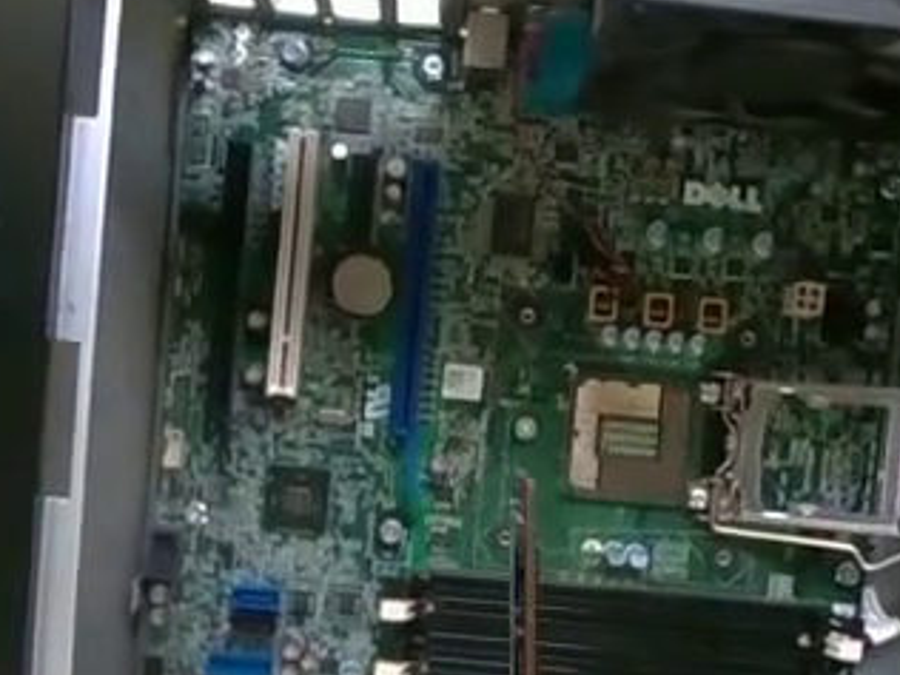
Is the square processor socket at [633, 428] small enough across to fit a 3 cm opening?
no
